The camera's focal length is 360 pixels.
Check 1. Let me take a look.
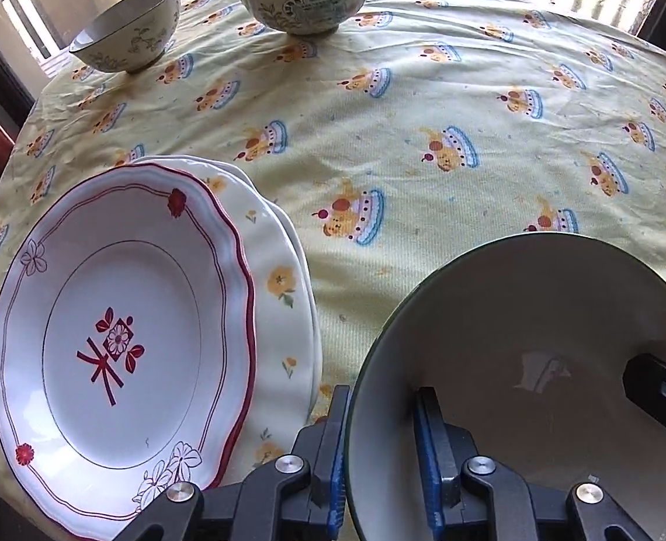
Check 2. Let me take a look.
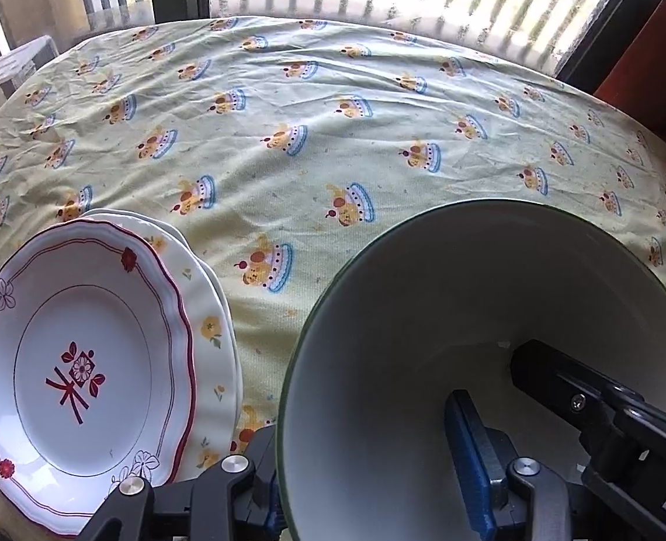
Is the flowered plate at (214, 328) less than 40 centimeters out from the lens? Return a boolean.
True

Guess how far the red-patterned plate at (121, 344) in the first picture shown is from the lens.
15.2 centimeters.

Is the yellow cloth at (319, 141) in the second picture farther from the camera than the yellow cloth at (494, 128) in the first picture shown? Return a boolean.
True

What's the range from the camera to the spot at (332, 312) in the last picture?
8.2 centimeters.

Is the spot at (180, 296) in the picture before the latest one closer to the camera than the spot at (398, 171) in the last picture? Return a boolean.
True

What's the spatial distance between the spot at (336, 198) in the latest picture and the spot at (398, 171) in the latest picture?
6.1 centimeters.

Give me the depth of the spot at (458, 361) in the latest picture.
12.2 centimeters.

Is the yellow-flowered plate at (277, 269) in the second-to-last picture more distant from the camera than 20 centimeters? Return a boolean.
False

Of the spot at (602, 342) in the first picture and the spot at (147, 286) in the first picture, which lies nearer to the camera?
The spot at (602, 342) in the first picture.

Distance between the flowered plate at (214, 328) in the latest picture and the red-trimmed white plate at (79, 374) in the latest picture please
9.7 centimeters.

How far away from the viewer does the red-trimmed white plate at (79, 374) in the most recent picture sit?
16.9 centimeters.

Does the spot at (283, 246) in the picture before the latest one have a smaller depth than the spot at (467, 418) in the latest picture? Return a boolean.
False

